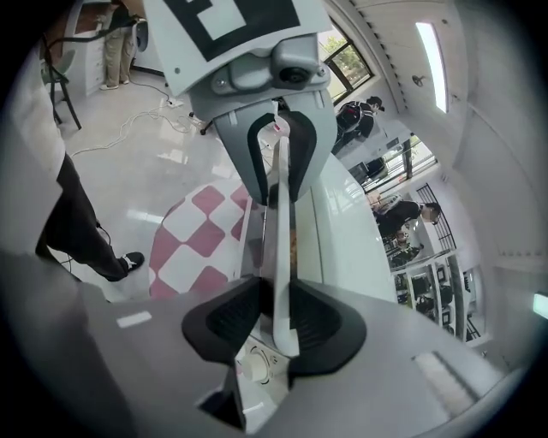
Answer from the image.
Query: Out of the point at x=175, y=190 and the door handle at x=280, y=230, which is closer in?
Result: door handle at x=280, y=230
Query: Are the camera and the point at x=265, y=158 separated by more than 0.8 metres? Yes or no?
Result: Yes
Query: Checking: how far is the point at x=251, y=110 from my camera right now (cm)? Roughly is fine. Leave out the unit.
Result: 8
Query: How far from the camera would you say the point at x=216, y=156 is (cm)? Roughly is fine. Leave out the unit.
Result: 133
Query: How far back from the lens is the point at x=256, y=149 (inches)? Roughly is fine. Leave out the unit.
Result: 4
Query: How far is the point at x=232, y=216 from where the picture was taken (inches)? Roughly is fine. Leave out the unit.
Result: 14
